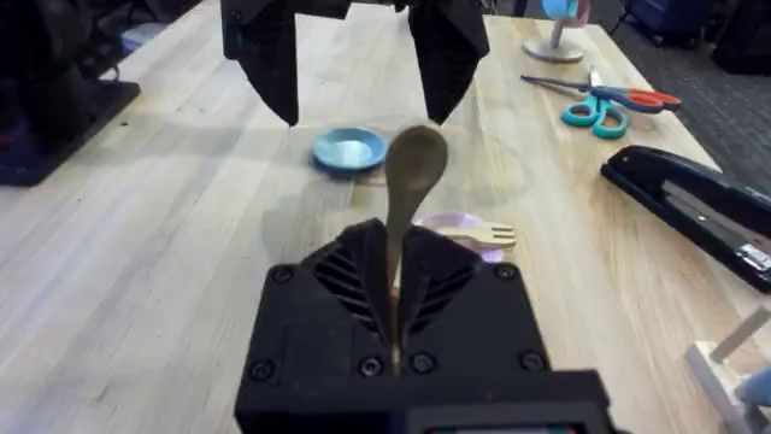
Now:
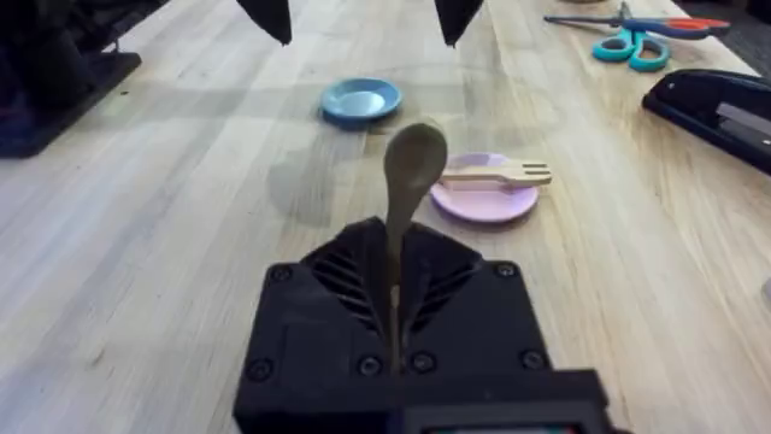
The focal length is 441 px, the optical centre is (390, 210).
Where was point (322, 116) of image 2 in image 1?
[313, 163]
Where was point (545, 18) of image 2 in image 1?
[521, 77]
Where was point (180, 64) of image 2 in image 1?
[178, 97]
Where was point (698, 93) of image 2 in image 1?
[646, 169]
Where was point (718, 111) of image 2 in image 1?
[663, 187]
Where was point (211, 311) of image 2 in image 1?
[207, 353]
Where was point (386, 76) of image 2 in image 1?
[373, 126]
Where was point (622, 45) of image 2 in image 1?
[587, 111]
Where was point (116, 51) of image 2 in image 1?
[116, 79]
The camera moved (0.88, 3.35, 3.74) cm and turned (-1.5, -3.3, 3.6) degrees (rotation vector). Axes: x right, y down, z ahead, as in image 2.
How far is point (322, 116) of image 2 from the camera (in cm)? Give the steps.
In image 1: (313, 163)
Lens distortion: small
Without the rotation = (313, 163) rotated by (1.5, 3.3, -3.6) degrees = (336, 156)
Shift in y = 156 − 116 = 40 px
Pixels from centre = 156 − 210 = -54 px
Depth = (focal length × move down − pixels from centre × move ahead) ÷ shift = (441 × 3.35 − (-54) × 3.74) ÷ 40 = (1477.35 − (-201.96)) ÷ 40 = 1679.31 ÷ 40 = 42.0 cm
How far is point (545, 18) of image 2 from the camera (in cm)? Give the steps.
In image 1: (521, 77)
Lens distortion: small
Without the rotation = (521, 77) rotated by (1.5, 3.3, -3.6) degrees = (541, 53)
Shift in y = 53 − 18 = 35 px
Pixels from centre = 53 − 210 = -157 px
Depth = (focal length × move down − pixels from centre × move ahead) ÷ shift = (441 × 3.35 − (-157) × 3.74) ÷ 35 = (1477.35 − (-587.18)) ÷ 35 = 2064.53 ÷ 35 = 59.0 cm
